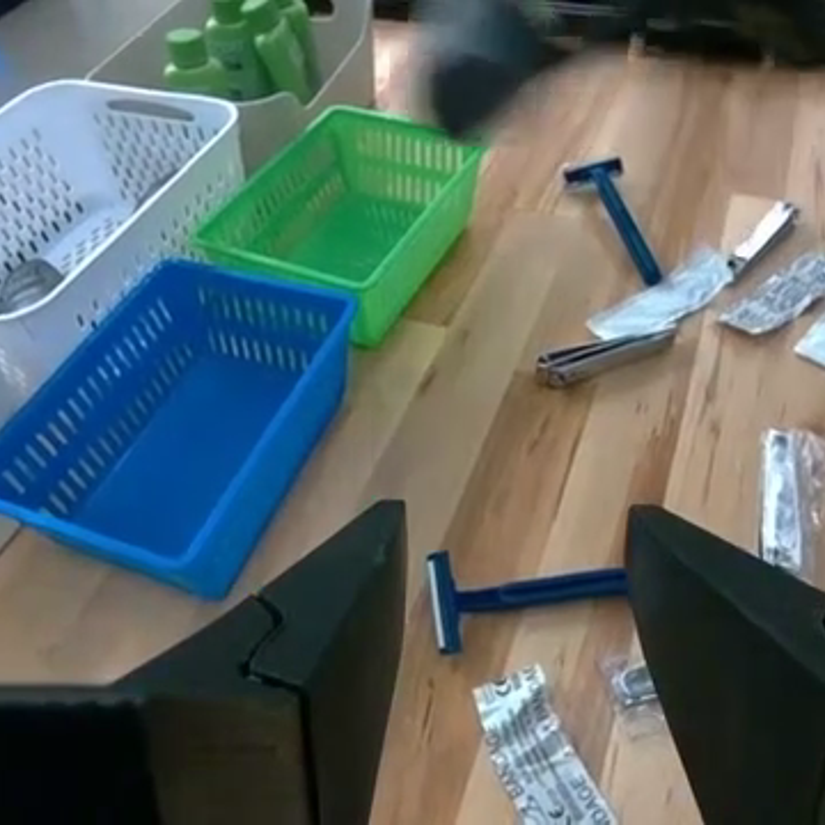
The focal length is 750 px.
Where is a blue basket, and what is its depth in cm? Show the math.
Position in the image: (147, 459)
Edges: (75, 349), (292, 479)
Span in the image = √((292 − 75)² + (479 − 349)²) = 253 px
True span ≈ 11.5 cm
Depth = focal length × true span / span in the image = 750 × 11.5 / 253 = 34.1 cm
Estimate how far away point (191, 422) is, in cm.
37.5
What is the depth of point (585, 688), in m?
0.282
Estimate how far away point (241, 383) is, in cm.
39.0
